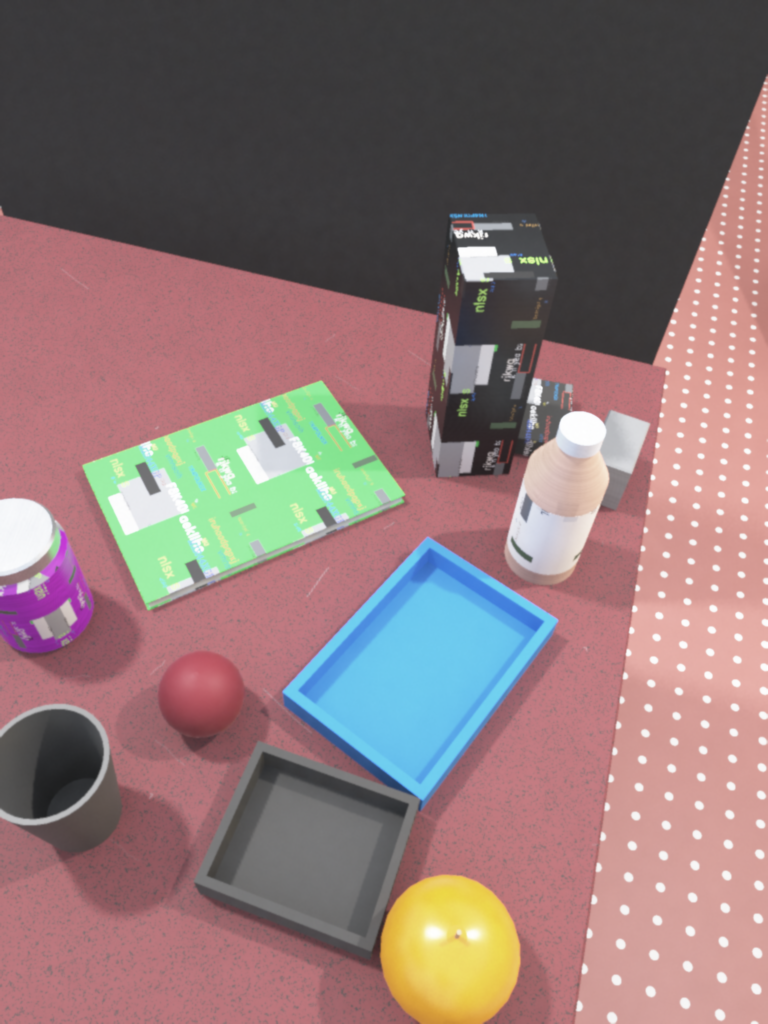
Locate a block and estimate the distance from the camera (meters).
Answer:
(620, 453), 0.679 meters

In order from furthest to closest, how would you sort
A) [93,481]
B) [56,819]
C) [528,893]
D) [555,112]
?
[555,112], [93,481], [528,893], [56,819]

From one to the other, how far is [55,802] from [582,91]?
763 mm

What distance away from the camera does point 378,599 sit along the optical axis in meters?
0.618

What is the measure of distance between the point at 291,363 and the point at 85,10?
464 mm

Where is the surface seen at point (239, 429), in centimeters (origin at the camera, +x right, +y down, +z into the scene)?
(-12.5, -7.1, 73.1)

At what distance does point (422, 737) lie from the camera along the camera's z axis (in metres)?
0.575

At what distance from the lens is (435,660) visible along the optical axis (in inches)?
24.06

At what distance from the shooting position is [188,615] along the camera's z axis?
628 millimetres

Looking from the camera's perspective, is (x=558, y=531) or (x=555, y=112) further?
(x=555, y=112)

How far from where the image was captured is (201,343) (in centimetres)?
81.1

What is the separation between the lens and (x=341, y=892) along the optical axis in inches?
20.18

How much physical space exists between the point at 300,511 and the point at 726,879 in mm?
912

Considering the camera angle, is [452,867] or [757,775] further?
[757,775]

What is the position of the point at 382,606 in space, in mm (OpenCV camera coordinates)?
(-1, 70, 629)

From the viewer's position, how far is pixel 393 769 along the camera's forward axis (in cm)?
54.1

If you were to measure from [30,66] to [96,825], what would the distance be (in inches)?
34.34

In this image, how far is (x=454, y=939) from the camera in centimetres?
43.8

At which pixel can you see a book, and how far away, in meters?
[238, 491], 0.689 meters
